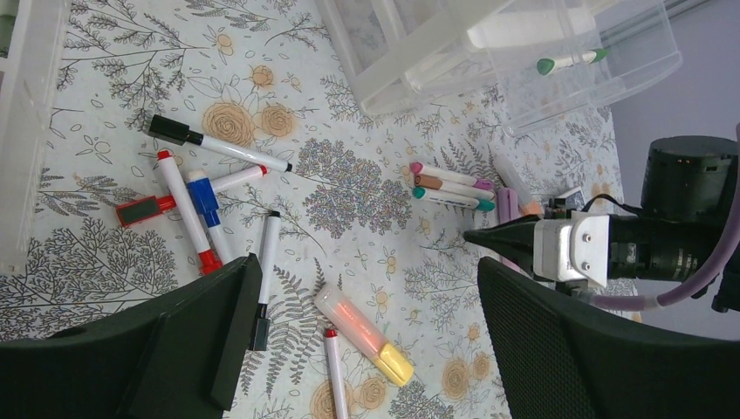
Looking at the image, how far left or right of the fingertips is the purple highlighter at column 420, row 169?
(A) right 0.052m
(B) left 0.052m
(A)
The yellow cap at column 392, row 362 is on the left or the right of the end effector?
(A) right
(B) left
(A)
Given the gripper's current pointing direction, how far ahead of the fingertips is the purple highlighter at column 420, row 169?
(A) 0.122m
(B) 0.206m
(B)
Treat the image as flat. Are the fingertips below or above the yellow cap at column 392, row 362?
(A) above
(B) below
(A)
